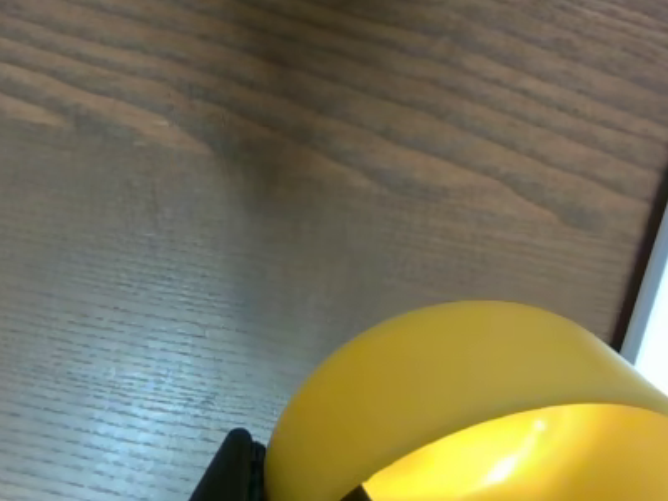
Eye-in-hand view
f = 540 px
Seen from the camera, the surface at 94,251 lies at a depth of 22.0 cm.
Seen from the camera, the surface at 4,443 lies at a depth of 22.0 cm.
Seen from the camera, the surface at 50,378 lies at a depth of 22.1 cm.
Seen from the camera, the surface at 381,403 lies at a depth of 7.5 cm.
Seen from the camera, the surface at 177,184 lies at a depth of 22.4 cm.
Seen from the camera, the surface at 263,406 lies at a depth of 24.0 cm.
